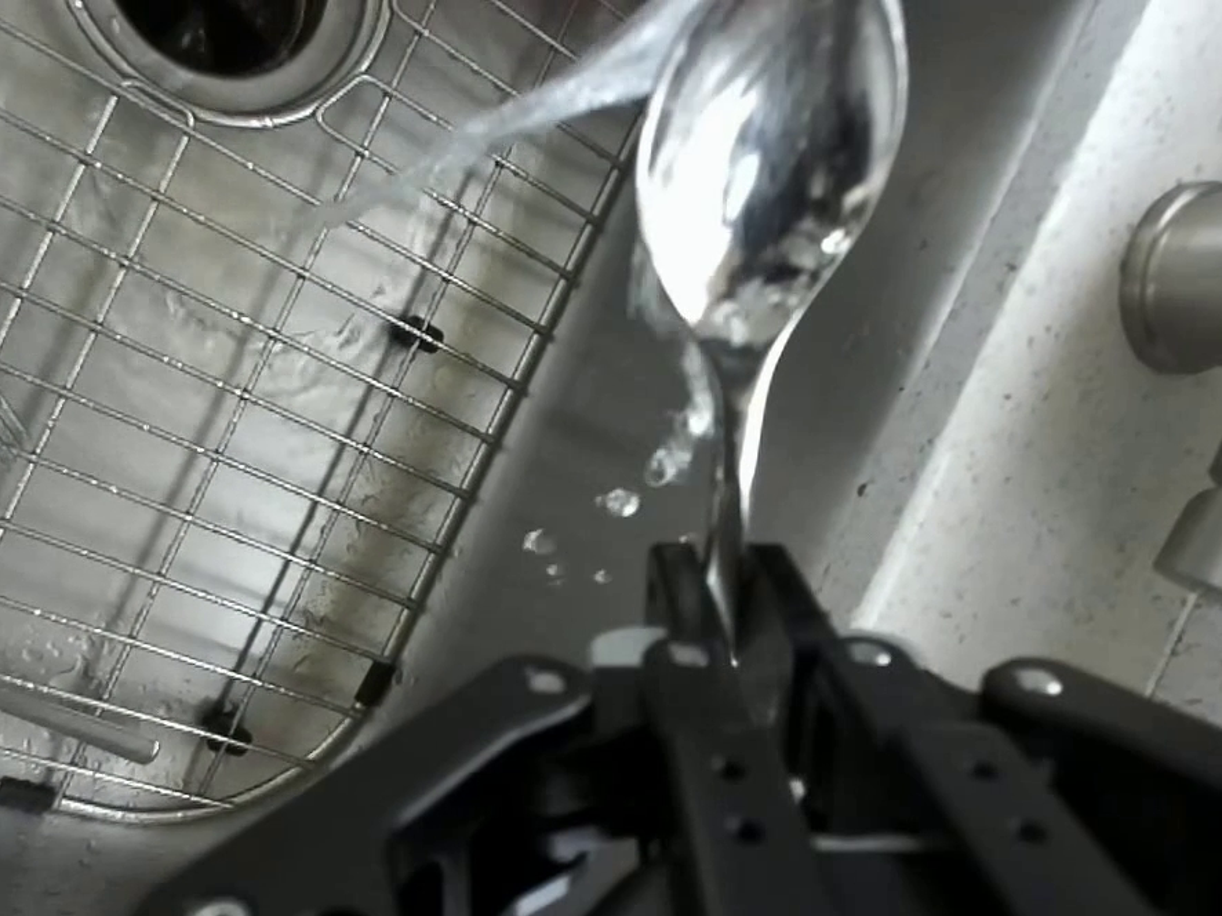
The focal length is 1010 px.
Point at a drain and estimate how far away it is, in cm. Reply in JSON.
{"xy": [251, 60], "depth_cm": 40.2}
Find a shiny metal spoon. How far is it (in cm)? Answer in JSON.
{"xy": [773, 133], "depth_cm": 16.9}
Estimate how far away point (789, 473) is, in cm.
30.9
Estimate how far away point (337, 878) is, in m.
0.09
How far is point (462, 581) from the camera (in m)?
0.46
